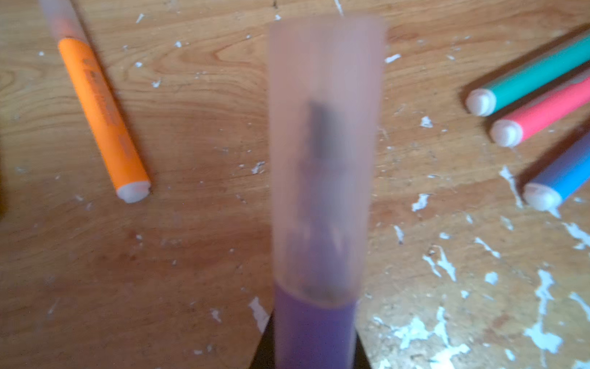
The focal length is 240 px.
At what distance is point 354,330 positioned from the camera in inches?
3.20

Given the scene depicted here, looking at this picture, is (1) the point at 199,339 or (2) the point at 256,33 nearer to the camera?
(1) the point at 199,339

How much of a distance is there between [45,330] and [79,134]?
0.325 feet

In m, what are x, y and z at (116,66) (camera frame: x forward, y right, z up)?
(0.154, -0.112, 0.070)

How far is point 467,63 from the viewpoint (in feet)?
0.472

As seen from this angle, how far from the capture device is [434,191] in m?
0.135

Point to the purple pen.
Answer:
[314,337]

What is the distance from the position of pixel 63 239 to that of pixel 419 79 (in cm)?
22.2

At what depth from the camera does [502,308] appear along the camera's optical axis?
125 mm

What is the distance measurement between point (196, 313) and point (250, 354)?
0.034 meters

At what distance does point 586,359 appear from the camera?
4.73 inches

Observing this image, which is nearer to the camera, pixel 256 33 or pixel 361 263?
pixel 361 263

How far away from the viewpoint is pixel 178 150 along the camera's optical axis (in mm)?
145

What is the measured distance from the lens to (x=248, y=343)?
0.425 ft

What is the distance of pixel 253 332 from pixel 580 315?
16.8 cm

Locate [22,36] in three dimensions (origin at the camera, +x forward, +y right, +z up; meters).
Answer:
(0.160, -0.177, 0.090)

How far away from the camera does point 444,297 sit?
0.127 metres
